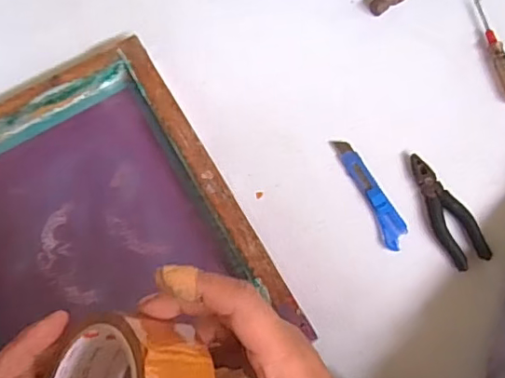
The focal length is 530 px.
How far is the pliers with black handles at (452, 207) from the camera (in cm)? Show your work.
Edge pixels: (413, 153), (481, 259)
True size parallel to the image plane ≈ 15.4 cm
Size in the image = √((481 - 413)² + (259 - 153)²) = 126 px
Depth = focal length × true size / size in the image = 530 × 15.4 / 126 = 64.8 cm
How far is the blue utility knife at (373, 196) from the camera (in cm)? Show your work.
Edge pixels: (343, 141), (399, 250)
True size parallel to the image plane ≈ 15.3 cm
Size in the image = √((399 - 343)² + (250 - 141)²) = 123 px
Depth = focal length × true size / size in the image = 530 × 15.3 / 123 = 65.9 cm
